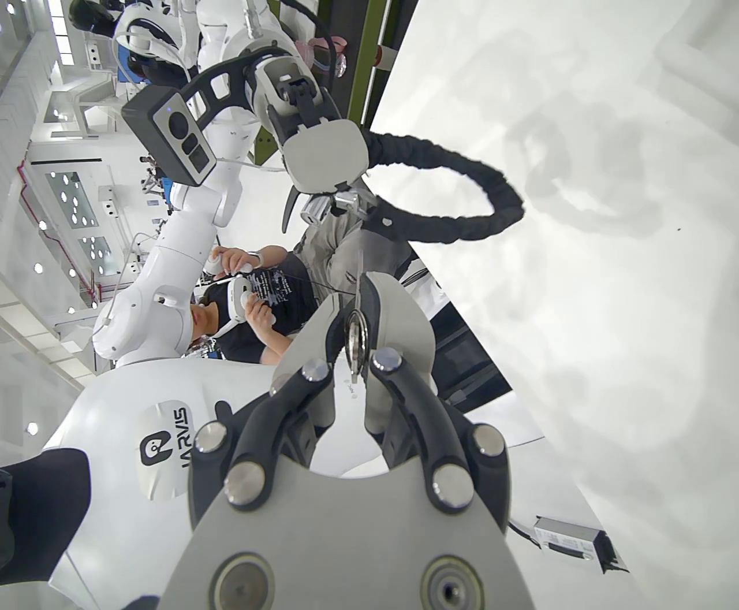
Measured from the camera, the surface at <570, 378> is 15 in away.
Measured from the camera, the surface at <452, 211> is 19 in away.
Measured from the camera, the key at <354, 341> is 4 in away.
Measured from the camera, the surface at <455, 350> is 37 in away.
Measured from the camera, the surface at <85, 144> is 175 in away.
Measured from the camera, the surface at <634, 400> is 12 in away.
